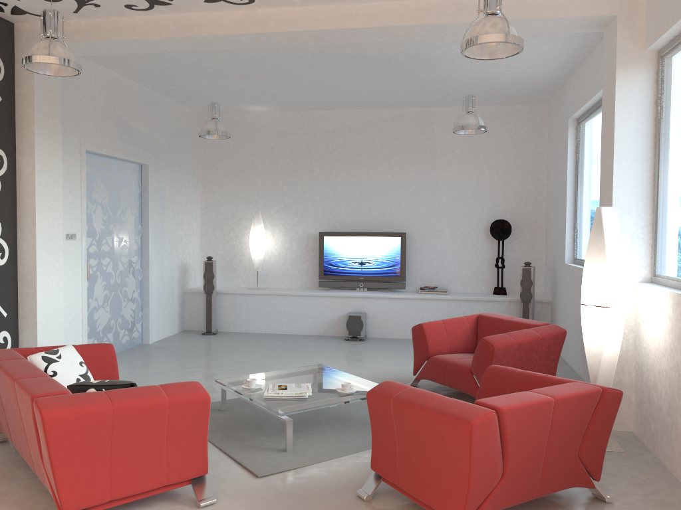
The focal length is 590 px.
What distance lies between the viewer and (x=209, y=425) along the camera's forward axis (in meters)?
4.76

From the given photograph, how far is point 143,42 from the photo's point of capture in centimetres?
542

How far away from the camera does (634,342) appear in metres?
4.69

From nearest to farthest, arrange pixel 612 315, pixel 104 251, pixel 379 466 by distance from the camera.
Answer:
pixel 379 466, pixel 612 315, pixel 104 251

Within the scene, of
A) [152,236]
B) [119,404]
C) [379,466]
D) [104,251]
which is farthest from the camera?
[152,236]

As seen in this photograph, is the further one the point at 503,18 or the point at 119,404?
the point at 503,18

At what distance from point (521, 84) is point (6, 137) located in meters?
5.93

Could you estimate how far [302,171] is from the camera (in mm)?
9488

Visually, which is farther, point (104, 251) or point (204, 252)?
point (204, 252)

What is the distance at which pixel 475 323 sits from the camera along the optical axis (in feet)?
20.0

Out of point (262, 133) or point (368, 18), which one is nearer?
point (368, 18)

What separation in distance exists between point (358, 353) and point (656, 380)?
13.1ft

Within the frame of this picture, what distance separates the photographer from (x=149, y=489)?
10.7 ft

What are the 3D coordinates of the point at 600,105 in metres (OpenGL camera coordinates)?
(2.77, 1.60, -6.29)

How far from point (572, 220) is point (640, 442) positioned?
11.5ft

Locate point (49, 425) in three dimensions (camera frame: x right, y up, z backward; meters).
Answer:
(-1.42, -0.83, -2.88)

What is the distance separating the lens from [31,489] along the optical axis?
11.8 feet

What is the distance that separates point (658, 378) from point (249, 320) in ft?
20.1

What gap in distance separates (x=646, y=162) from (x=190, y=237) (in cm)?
681

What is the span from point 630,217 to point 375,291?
482 centimetres

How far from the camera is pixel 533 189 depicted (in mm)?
8889

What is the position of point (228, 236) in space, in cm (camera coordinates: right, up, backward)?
(-185, 31, -974)

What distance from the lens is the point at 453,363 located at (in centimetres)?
540
